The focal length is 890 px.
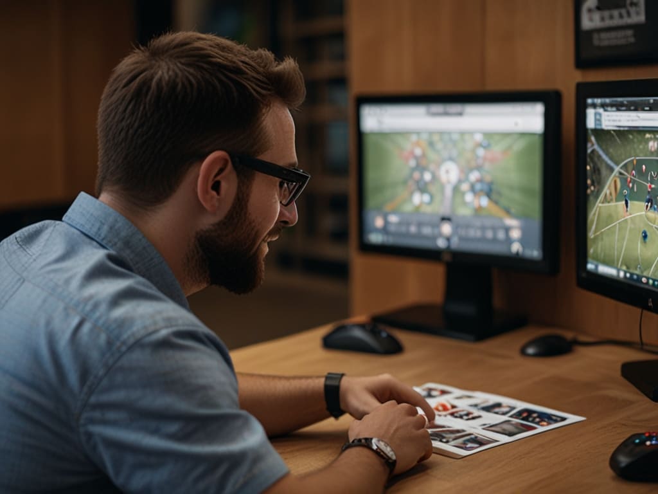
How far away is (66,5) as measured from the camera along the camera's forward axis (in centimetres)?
553

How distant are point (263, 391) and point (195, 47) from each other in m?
0.63

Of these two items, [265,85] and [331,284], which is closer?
[265,85]

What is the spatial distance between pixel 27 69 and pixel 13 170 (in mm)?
624

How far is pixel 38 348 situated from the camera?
1058mm

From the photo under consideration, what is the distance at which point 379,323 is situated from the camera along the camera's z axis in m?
2.21

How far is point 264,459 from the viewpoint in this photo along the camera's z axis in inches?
41.4

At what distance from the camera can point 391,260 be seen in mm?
2592

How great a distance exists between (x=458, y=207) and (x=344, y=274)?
13.8ft

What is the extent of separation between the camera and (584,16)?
201cm

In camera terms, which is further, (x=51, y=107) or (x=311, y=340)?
(x=51, y=107)

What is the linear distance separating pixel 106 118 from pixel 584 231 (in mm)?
1058

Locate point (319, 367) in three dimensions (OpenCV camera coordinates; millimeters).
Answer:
(-20, 257, 1894)

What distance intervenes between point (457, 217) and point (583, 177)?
0.37 m

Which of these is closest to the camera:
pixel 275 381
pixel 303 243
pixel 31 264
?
pixel 31 264

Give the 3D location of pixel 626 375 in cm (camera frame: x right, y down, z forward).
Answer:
(58, 25, 173)

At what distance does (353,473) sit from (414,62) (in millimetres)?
1513

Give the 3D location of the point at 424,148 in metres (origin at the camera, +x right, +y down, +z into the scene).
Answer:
(0.23, -0.24, 2.18)

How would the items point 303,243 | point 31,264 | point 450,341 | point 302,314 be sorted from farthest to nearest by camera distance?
point 303,243, point 302,314, point 450,341, point 31,264

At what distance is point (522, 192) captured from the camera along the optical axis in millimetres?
2029

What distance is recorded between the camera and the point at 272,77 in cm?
129

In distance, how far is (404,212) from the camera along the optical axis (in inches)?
88.0

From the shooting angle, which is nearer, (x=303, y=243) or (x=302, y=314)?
(x=302, y=314)
